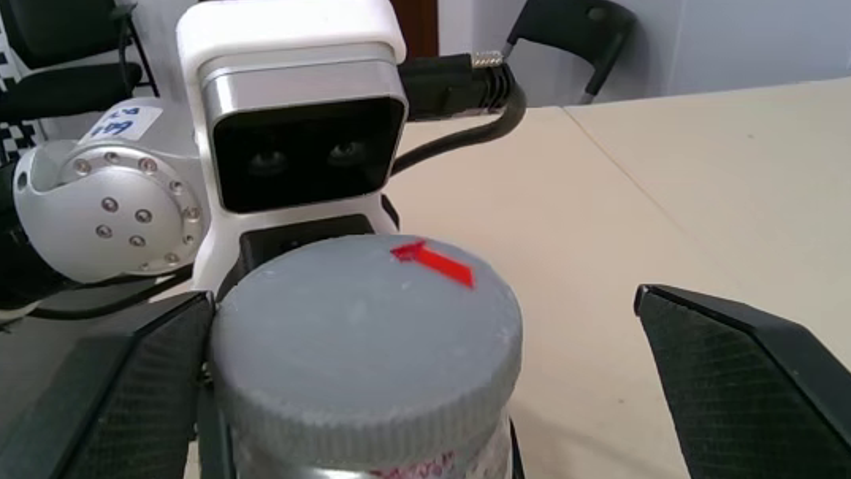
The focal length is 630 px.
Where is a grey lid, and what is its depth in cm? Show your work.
Position in the image: (360, 359)
Edge pixels: (213, 352), (520, 352)
Size in pixels = 520 - 213 = 307 px
Physical size ≈ 4.5 cm
Depth = focal length · physical size / size in pixels = 630 · 4.5 / 307 = 9.2 cm
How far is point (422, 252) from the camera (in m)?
0.110
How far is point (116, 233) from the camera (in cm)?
23.1
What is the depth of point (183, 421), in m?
0.083
